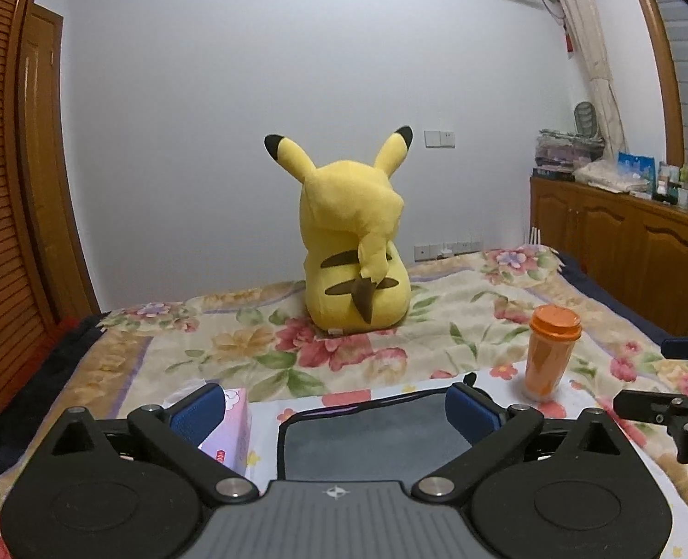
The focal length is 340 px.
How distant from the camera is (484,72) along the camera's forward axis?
58.92 inches

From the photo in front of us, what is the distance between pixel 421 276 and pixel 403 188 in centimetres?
84.7

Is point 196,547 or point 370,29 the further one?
point 370,29

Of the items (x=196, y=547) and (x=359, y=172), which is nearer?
(x=196, y=547)

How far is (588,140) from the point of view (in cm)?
135.1

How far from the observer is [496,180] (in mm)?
1712

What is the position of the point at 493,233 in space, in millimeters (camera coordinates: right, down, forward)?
(853, -273, 1822)

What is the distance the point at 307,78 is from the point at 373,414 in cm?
151.4

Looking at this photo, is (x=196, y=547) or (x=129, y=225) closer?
(x=196, y=547)

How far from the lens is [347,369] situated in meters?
0.60

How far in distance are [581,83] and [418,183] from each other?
128.7 cm

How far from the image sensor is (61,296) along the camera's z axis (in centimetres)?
122.8

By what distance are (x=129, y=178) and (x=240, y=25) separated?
933mm

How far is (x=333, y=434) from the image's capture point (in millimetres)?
412

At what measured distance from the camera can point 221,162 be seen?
148.7cm

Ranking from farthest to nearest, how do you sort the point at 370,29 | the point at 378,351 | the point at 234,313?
the point at 370,29
the point at 234,313
the point at 378,351

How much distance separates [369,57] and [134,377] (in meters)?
1.63

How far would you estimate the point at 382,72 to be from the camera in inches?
57.27

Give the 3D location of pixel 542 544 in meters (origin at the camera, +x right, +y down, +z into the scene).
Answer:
(0.033, 0.042, 0.036)

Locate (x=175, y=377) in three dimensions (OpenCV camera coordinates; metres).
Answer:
(-0.330, 0.186, 0.590)

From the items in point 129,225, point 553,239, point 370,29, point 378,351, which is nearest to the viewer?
point 378,351

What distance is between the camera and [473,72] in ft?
4.89

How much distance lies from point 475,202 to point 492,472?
1.88m
